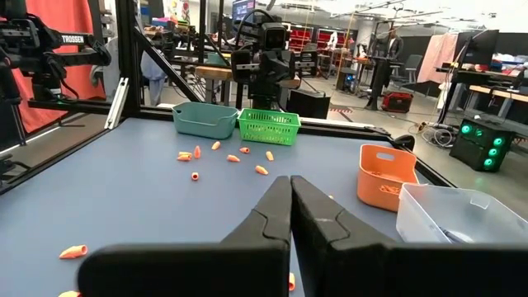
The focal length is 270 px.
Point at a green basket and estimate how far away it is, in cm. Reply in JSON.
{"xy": [270, 127], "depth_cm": 64.6}
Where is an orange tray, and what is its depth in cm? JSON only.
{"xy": [388, 163], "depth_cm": 54.3}
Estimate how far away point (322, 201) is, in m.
0.080
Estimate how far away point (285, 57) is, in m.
0.551
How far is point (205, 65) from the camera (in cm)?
215.4
